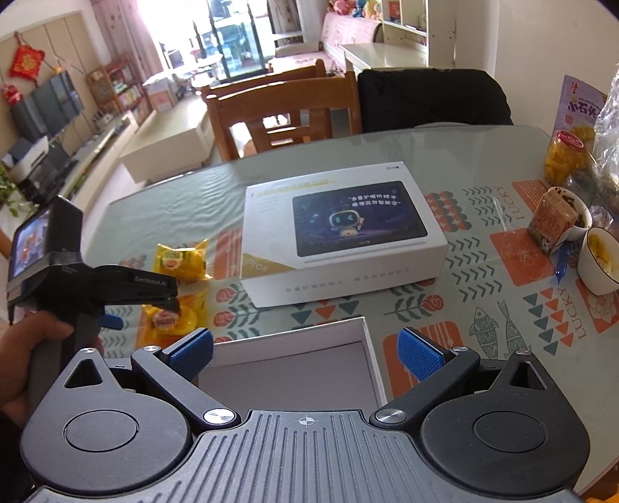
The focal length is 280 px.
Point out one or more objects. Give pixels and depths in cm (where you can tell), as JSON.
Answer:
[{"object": "bowl", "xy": [600, 259]}, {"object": "open white box", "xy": [368, 348], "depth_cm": 27.0}, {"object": "brown carton", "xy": [549, 223], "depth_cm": 32.2}, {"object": "jar", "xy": [563, 157]}]

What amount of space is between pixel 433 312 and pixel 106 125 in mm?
3782

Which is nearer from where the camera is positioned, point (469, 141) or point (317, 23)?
point (469, 141)

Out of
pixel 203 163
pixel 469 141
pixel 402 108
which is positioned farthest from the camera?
pixel 203 163

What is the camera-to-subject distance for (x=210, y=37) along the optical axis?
2947 millimetres

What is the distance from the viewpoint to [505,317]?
31.4 centimetres

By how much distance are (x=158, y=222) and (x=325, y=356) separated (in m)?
0.438

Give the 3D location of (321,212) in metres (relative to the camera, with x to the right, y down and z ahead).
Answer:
(0.021, -0.068, 0.373)

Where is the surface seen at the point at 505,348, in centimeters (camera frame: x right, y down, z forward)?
(25.1, 10.5, 29.1)

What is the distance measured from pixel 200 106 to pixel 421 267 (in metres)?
2.406

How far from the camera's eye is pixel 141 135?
195.3 centimetres

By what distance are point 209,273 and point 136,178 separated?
2.078 meters

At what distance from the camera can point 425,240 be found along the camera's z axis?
321 mm

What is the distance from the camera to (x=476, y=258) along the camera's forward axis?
0.376 metres

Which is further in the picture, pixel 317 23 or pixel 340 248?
pixel 317 23

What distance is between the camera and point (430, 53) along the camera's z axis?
97.3cm

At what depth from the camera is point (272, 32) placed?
297.7cm

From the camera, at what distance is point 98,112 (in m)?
2.536
